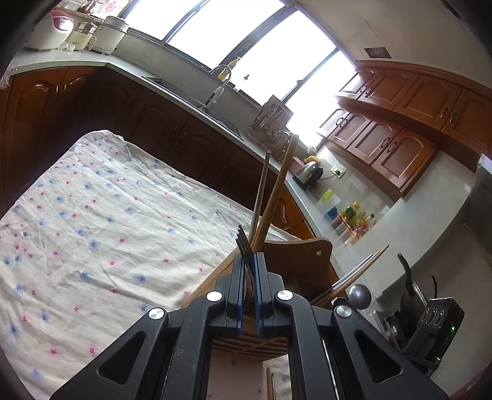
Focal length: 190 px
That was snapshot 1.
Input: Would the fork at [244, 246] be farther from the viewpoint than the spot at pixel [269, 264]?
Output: No
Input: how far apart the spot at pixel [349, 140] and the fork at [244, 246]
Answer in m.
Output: Approximately 1.641 meters
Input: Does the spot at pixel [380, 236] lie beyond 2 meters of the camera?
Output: No
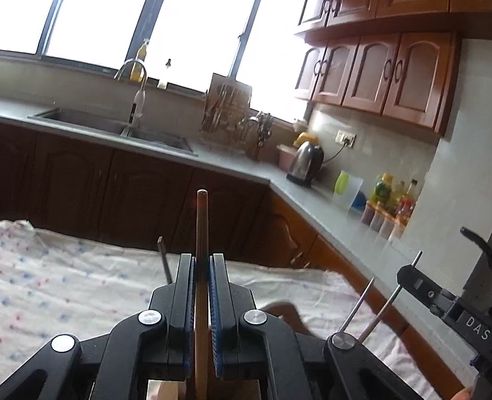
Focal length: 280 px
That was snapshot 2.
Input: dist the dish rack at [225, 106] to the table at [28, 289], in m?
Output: Approximately 1.412 meters
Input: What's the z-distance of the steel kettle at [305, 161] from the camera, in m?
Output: Approximately 1.571 meters
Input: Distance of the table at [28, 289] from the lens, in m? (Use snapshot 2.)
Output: Approximately 0.308 meters
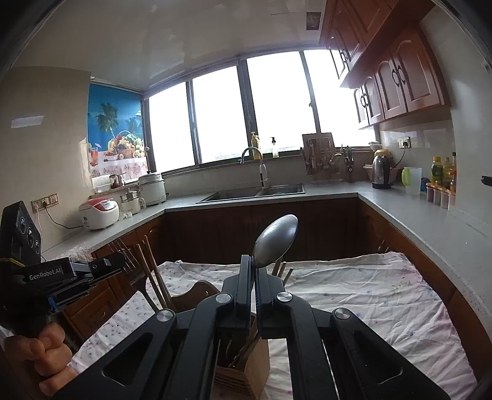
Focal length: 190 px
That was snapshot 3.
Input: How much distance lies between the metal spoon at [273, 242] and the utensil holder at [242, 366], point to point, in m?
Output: Approximately 0.133 meters
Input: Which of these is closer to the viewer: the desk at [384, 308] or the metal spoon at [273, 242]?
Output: The metal spoon
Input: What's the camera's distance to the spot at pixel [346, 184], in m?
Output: Approximately 1.265 meters
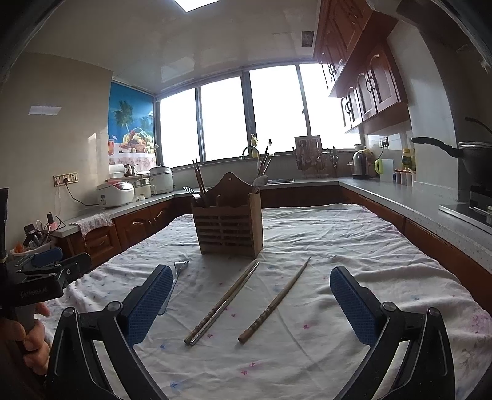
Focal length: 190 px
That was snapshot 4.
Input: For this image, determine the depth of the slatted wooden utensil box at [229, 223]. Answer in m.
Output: Approximately 0.383 meters
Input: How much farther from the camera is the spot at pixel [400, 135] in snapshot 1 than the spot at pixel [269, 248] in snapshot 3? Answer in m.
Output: 0.852 meters
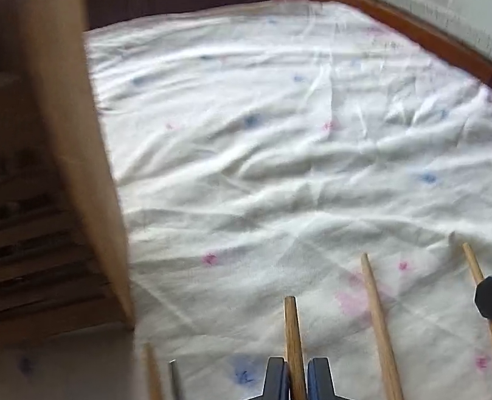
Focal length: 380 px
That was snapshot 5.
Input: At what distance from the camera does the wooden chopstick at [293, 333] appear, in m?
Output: Approximately 0.160 meters
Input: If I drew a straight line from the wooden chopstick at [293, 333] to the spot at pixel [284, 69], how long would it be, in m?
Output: Approximately 0.290 meters
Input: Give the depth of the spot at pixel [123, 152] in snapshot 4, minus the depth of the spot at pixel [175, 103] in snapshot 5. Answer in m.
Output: 1.294 meters
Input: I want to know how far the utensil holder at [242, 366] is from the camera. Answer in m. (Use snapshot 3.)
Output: Approximately 0.134 meters
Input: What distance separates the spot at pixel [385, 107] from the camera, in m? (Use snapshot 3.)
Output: Approximately 0.812 meters
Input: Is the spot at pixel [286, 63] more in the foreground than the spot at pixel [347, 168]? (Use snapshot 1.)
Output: Yes
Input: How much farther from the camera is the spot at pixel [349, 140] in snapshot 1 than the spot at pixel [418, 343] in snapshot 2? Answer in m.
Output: 0.932 meters
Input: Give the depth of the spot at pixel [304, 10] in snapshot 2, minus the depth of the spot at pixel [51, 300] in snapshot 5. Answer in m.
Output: 1.484 meters
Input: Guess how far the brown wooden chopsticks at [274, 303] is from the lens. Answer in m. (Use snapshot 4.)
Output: Approximately 0.229 meters
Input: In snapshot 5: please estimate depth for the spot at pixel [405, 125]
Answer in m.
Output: Approximately 0.305 meters
